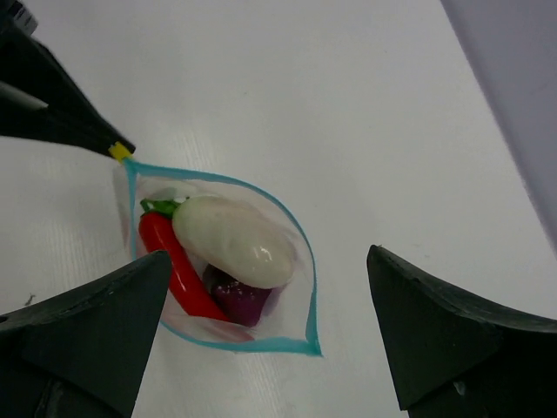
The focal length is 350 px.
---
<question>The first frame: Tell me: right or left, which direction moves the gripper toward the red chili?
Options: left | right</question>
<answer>left</answer>
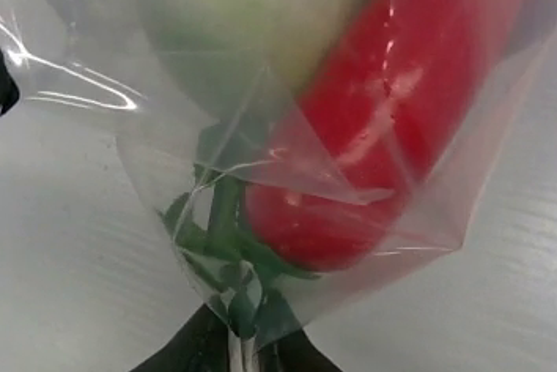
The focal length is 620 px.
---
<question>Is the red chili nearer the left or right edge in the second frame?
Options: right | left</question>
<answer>right</answer>
